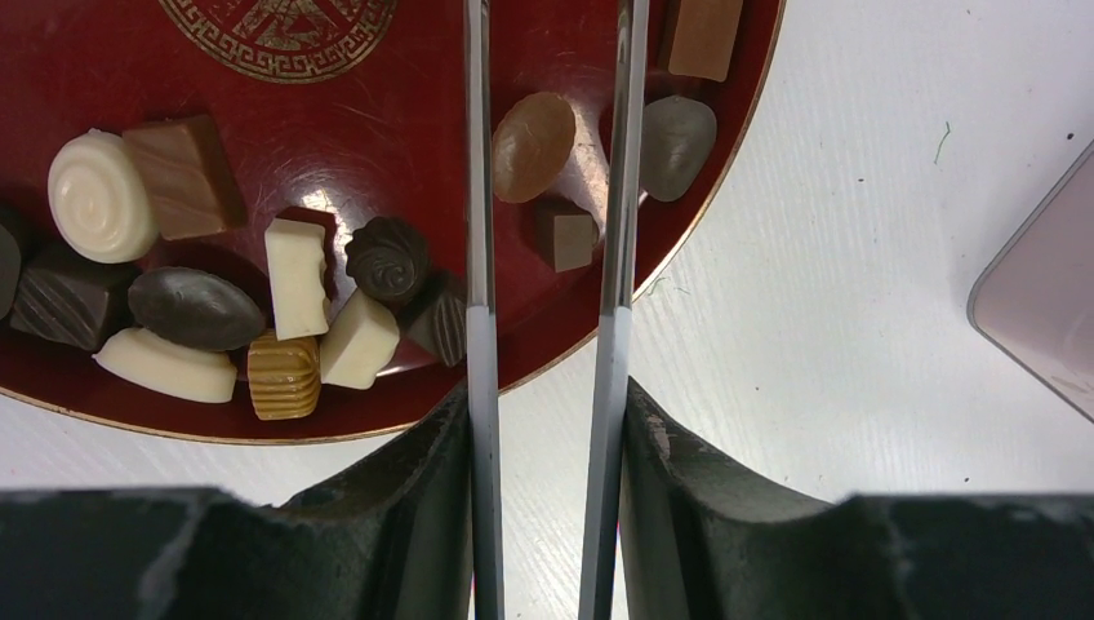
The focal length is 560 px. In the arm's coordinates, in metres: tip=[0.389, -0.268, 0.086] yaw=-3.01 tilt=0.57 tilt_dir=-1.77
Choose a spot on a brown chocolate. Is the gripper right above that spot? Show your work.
Brown chocolate: pixel (176, 149)
Going straight down, the gripper lands at: (513, 299)
Offset right in the picture ≈ -0.097 m
Offset up in the picture ≈ 0.059 m
Picture right, in the arm's axes = (cos(yaw), sin(yaw)) = (cos(-3.01), sin(-3.01)) = (-0.991, -0.131)
Picture up, in the arm's axes = (-sin(yaw), cos(yaw)) = (0.131, -0.991)
Move = offset right * picture right + offset up * picture up = -0.097 * (-0.991, -0.131) + 0.059 * (0.131, -0.991) = (0.104, -0.046) m
New position = tip + move = (0.389, -0.268) + (0.104, -0.046) = (0.493, -0.314) m
Distance to move = sqrt(0.104^2 + (-0.046)^2) = 0.114 m
Lined up (within 0.02 m)? 0.114 >= 0.02, so no
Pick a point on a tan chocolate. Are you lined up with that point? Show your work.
Tan chocolate: pixel (283, 361)
Going straight down, the gripper lands at: (513, 299)
Offset right in the picture ≈ -0.079 m
Offset up in the picture ≈ -0.008 m
Picture right, in the arm's axes = (cos(yaw), sin(yaw)) = (cos(-3.01), sin(-3.01)) = (-0.991, -0.131)
Picture up, in the arm's axes = (-sin(yaw), cos(yaw)) = (0.131, -0.991)
Move = offset right * picture right + offset up * picture up = -0.079 * (-0.991, -0.131) + (-0.008) * (0.131, -0.991) = (0.077, 0.018) m
New position = tip + move = (0.389, -0.268) + (0.077, 0.018) = (0.466, -0.250) m
Distance to move = sqrt(0.077^2 + 0.018^2) = 0.079 m
Lined up (within 0.02 m)? 0.079 >= 0.02, so no
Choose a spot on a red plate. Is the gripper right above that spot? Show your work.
Red plate: pixel (324, 78)
Going straight down, the gripper lands at: (513, 299)
Offset right in the picture ≈ -0.056 m
Offset up in the picture ≈ 0.078 m
Picture right, in the arm's axes = (cos(yaw), sin(yaw)) = (cos(-3.01), sin(-3.01)) = (-0.991, -0.131)
Picture up, in the arm's axes = (-sin(yaw), cos(yaw)) = (0.131, -0.991)
Move = offset right * picture right + offset up * picture up = -0.056 * (-0.991, -0.131) + 0.078 * (0.131, -0.991) = (0.066, -0.070) m
New position = tip + move = (0.389, -0.268) + (0.066, -0.070) = (0.455, -0.338) m
Distance to move = sqrt(0.066^2 + (-0.070)^2) = 0.096 m
Lined up (within 0.02 m)? 0.096 >= 0.02, so no
